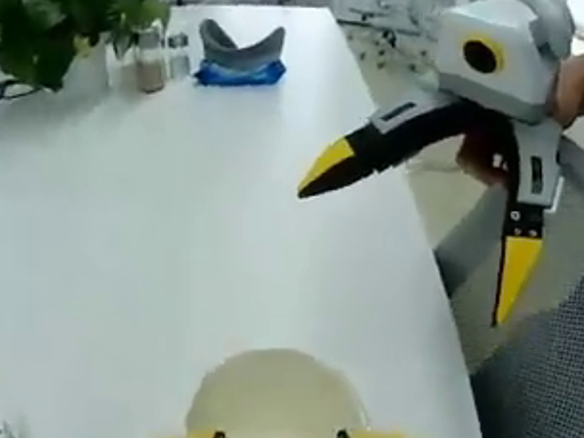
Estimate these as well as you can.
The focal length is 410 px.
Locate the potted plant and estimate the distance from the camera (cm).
(x=58, y=2), 52.1 centimetres
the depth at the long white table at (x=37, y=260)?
34.9 centimetres
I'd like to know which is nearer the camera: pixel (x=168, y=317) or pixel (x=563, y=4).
pixel (x=563, y=4)
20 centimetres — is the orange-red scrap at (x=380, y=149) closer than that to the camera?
not in the image
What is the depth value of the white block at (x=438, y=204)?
not in view
